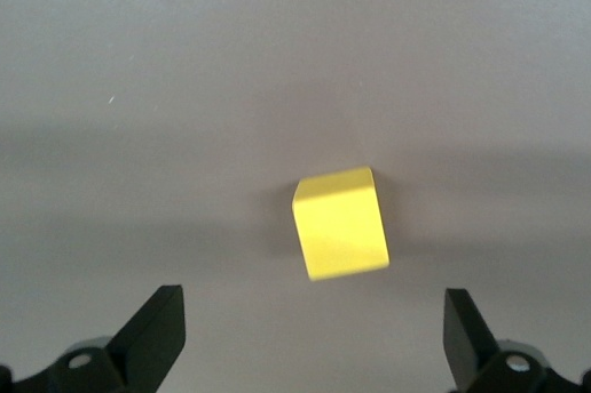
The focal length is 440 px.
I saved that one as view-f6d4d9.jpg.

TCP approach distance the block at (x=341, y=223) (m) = 0.097
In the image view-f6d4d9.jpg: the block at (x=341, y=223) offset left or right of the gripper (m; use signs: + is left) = -0.008
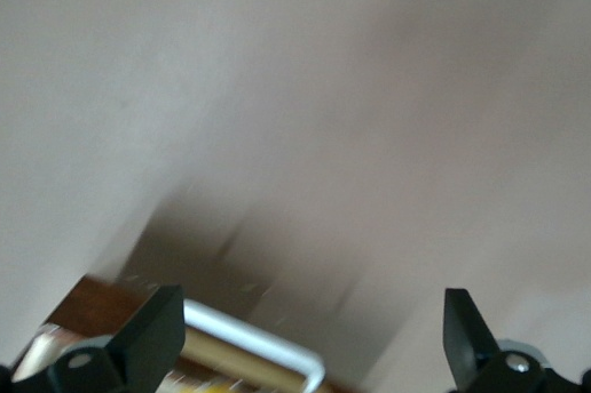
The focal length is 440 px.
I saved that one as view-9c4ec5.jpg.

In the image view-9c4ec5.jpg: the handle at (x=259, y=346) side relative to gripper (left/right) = left
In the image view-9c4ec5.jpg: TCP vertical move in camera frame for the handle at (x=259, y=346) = down
